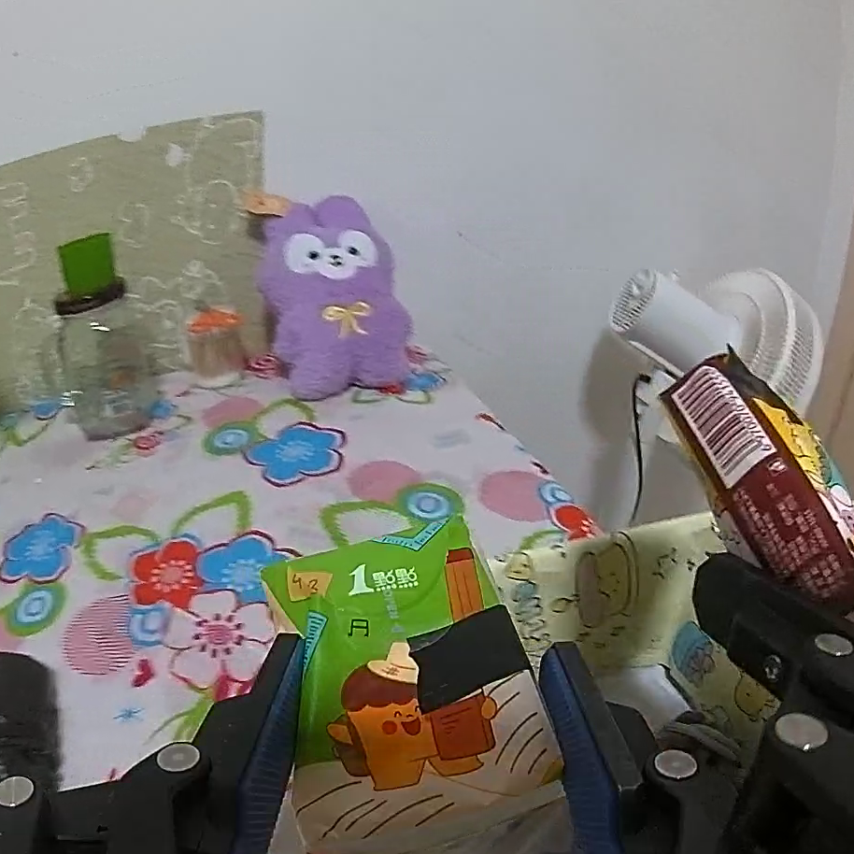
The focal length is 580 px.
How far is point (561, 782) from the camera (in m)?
0.097
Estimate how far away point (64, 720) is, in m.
0.249
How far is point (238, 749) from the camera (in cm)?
7.9
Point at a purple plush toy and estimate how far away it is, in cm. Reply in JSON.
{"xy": [324, 268], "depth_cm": 51.0}
